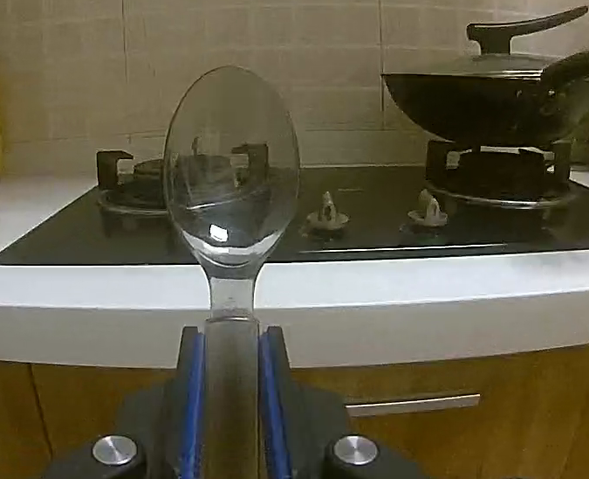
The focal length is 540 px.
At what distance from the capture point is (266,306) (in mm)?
374

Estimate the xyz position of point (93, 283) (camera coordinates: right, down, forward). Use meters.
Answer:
(-0.160, 0.036, 0.409)

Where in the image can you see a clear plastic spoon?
[232,175]

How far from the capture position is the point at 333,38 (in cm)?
88.0

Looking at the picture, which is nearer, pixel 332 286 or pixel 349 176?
pixel 332 286

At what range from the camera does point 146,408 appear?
3.56 inches

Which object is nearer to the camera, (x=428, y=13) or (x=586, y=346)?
(x=586, y=346)

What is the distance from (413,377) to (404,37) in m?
0.671

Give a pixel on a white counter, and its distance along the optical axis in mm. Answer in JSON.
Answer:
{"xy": [411, 288], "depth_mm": 400}

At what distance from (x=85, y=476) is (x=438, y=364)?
365 millimetres

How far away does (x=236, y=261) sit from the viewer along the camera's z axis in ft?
0.454

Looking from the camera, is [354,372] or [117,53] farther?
[117,53]

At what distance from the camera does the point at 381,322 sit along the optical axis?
0.378m

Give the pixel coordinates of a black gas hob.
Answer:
(350, 218)

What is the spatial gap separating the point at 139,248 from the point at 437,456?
32.9cm

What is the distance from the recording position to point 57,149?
90.8 cm

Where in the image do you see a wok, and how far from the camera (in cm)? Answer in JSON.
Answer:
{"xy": [498, 96], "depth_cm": 55.6}

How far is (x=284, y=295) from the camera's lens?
0.391 m

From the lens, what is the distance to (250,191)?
0.459 feet

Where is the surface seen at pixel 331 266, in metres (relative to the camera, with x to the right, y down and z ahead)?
(0.031, 0.022, 0.446)
